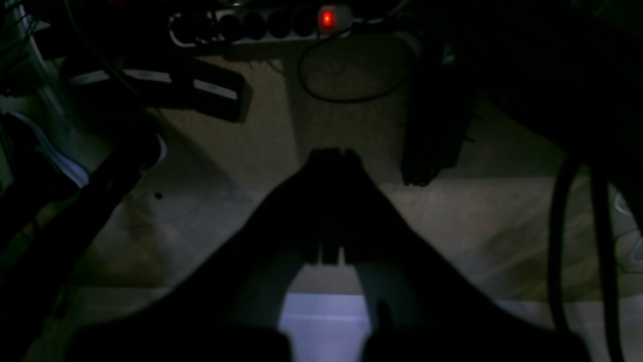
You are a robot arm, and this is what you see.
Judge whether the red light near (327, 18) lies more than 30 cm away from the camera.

Yes

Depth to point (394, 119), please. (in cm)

Point (394, 119) sits about 66 cm away.

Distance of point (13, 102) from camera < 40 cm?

No

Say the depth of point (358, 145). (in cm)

Around 72 cm.

